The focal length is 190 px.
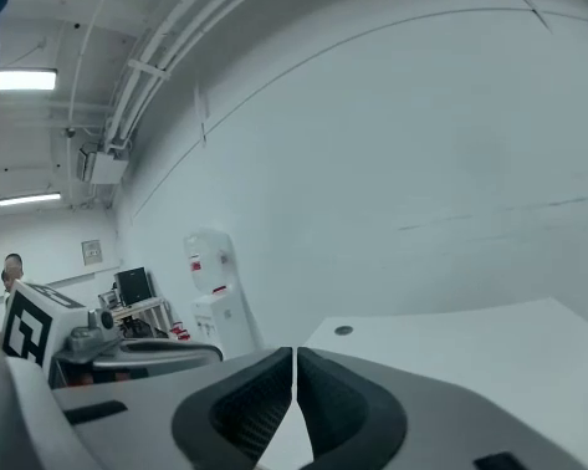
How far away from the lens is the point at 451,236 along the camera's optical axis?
645mm

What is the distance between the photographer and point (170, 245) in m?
1.91

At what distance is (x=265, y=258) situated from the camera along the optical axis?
1.18 meters

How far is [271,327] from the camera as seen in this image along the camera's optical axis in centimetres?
122.1

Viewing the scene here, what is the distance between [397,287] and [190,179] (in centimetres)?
177.1

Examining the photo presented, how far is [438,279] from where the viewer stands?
0.68 m

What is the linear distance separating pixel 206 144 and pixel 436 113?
60.56 inches

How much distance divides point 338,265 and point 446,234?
51.6 centimetres

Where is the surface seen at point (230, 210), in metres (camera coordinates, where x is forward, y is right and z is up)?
(1.313, -0.452, 0.177)

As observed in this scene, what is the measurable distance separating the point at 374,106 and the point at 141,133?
129.26 inches

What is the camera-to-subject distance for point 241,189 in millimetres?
1237

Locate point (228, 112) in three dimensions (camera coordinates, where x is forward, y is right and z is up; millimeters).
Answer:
(1256, -486, 921)

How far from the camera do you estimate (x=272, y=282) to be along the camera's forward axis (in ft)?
3.84

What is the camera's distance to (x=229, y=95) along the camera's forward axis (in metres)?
1.26

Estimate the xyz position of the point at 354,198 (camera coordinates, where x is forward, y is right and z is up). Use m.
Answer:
(0.859, 0.284, 0.175)

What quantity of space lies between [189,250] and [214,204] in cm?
40.6

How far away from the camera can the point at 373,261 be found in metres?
0.83

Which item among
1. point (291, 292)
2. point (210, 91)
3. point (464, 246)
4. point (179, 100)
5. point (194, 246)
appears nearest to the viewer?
point (464, 246)

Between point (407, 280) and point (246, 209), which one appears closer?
point (407, 280)

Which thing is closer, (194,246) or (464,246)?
(464,246)

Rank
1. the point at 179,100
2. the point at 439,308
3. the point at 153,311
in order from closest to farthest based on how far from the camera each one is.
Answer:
the point at 439,308, the point at 179,100, the point at 153,311

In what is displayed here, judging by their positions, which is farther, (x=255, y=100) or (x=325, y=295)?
(x=255, y=100)

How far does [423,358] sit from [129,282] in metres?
3.23
